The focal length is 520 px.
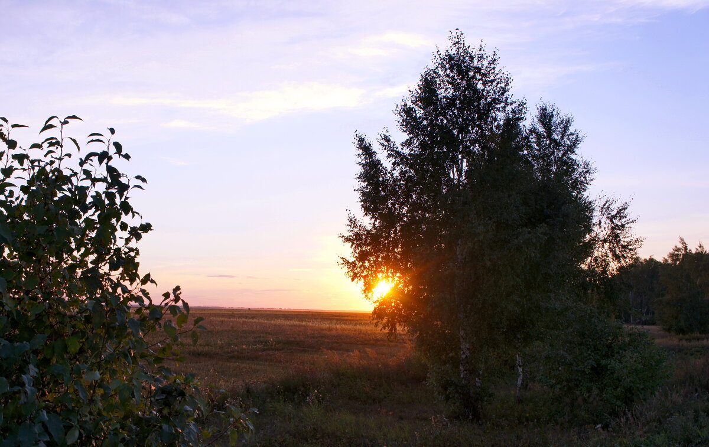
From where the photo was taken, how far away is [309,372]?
23219mm

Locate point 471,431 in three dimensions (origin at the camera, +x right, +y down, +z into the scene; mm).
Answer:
(3540, 6328, 15719)

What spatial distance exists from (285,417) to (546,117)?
71.1 ft

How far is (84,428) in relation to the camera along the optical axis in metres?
2.90

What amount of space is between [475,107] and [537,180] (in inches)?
152

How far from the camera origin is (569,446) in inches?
454

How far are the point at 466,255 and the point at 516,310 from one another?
8.10 ft

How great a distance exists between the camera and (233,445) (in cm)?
377

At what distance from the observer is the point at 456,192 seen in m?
17.9

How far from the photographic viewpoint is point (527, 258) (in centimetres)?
1745

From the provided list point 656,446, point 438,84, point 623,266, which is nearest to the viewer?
point 656,446

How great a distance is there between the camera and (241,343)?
42562 millimetres

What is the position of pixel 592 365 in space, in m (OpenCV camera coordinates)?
(7.51, 4.48, 16.36)

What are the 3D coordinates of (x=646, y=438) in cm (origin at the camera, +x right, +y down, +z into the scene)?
(586, 431, 1038)

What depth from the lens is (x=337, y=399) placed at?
21312 millimetres

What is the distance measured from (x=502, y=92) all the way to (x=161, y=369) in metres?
18.4

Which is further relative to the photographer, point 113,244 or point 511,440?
point 511,440

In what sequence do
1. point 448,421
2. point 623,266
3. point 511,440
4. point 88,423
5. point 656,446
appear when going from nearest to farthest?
point 88,423 → point 656,446 → point 511,440 → point 448,421 → point 623,266

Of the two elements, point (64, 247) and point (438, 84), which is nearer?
point (64, 247)

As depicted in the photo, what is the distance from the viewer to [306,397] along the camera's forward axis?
2102 centimetres

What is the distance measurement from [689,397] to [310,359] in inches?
866

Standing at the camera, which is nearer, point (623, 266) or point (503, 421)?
point (503, 421)

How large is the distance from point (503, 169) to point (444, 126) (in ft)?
9.21
